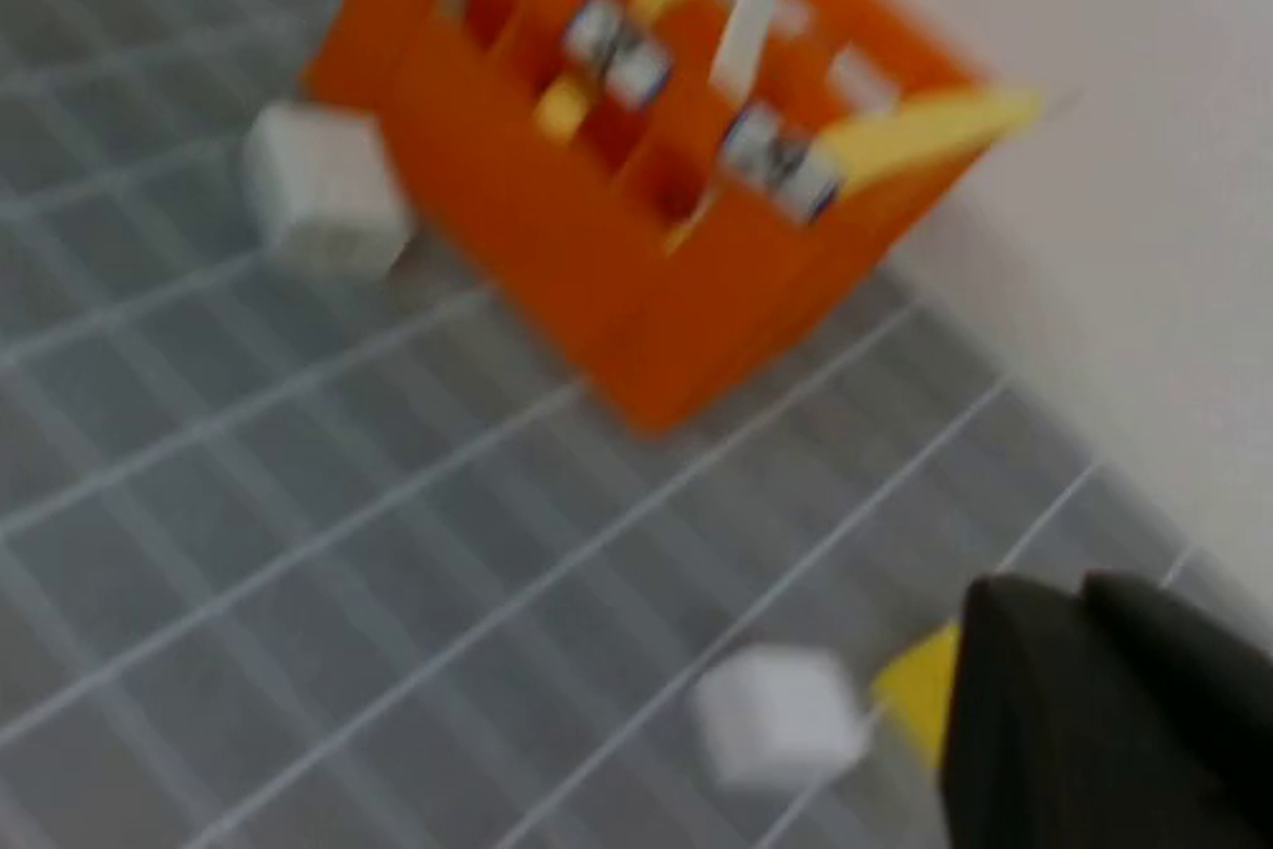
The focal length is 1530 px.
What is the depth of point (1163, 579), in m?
0.619
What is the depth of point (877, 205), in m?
0.508
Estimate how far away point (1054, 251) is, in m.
0.654
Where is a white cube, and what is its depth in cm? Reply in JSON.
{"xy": [322, 185], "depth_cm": 51.4}
